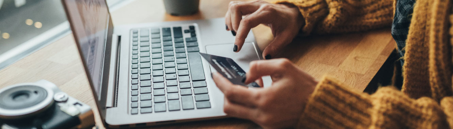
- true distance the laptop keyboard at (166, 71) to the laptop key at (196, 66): 0.1 meters
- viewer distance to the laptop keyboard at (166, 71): 1.2 meters
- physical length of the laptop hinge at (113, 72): 0.2 meters
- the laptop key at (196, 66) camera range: 1.2 meters
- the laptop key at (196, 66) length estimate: 0.1 meters
